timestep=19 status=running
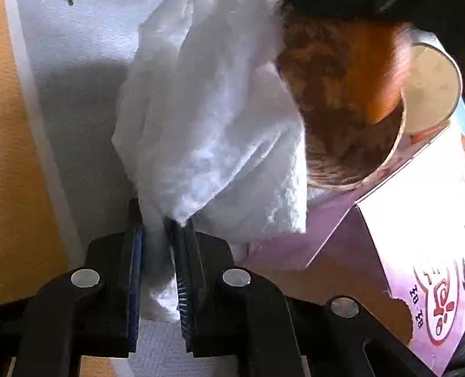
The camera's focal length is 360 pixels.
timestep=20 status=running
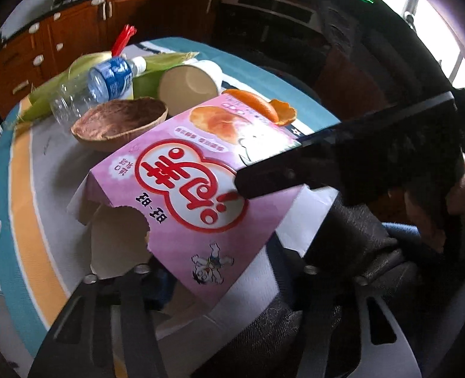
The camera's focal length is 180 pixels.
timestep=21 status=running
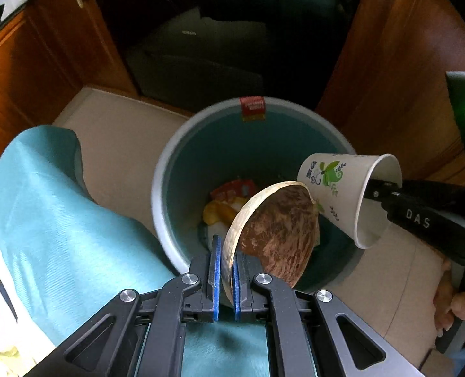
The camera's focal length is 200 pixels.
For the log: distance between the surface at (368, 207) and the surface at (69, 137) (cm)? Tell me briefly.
About 50.9 cm.

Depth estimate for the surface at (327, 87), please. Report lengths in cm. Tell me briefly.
Roughly 29.7 cm.

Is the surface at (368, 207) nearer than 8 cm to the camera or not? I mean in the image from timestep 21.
no

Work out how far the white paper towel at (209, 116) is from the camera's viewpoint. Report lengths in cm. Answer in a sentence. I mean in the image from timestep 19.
The camera is 10.2 cm from the white paper towel at (209, 116).

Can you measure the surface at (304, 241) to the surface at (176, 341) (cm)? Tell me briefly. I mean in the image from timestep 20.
Roughly 13.8 cm.

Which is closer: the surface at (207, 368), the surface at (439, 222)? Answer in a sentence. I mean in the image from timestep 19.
The surface at (207, 368) is nearer the lens.

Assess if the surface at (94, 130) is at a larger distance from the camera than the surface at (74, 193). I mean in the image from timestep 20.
yes

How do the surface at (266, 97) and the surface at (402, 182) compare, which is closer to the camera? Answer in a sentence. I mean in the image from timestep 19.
The nearer one is the surface at (266, 97).

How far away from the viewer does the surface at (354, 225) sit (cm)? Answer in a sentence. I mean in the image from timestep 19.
The camera is 13.1 cm from the surface at (354, 225).

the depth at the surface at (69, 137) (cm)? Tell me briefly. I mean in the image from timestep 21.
29.9 cm.

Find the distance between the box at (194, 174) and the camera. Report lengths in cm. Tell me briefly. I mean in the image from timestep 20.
Depth: 11.1 cm.

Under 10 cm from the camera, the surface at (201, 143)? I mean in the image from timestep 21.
no

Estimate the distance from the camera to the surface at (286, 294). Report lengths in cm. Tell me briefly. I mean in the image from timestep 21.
Maybe 6.6 cm.

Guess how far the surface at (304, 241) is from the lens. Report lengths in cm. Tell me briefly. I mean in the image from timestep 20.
Approximately 15.7 cm.

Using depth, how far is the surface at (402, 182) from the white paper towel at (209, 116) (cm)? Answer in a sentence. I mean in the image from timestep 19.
The distance is about 9.9 cm.

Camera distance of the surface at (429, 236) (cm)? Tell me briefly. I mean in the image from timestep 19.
About 15.4 cm from the camera.

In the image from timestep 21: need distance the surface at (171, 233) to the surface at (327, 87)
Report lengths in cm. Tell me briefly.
Approximately 35.0 cm.

